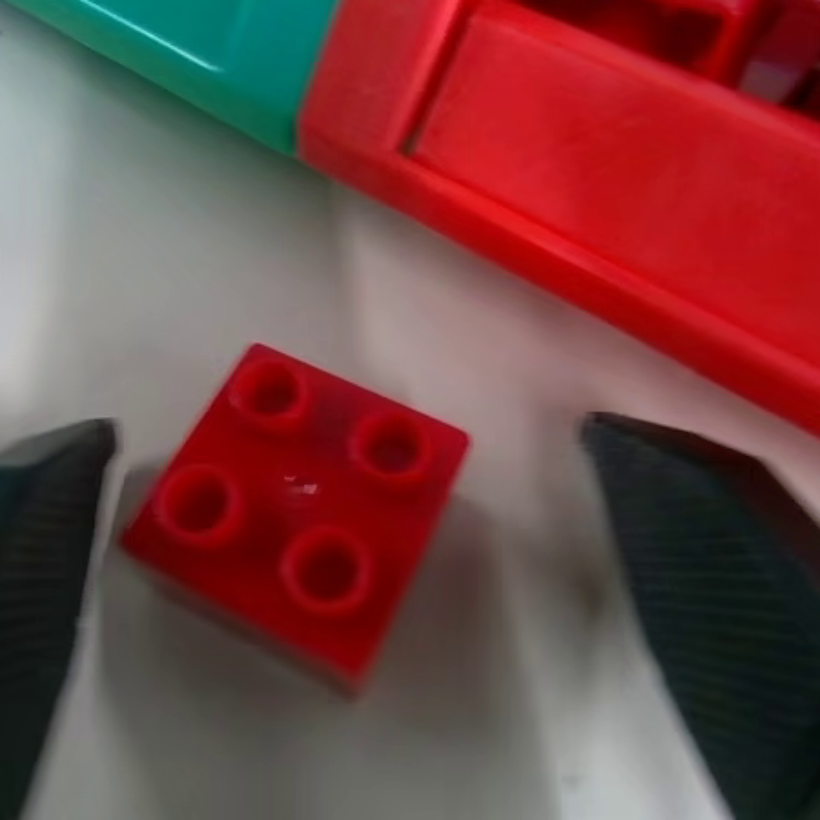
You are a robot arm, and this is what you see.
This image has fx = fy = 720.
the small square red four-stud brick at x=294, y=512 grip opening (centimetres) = 3.2
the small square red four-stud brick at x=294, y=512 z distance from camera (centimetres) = 8.5
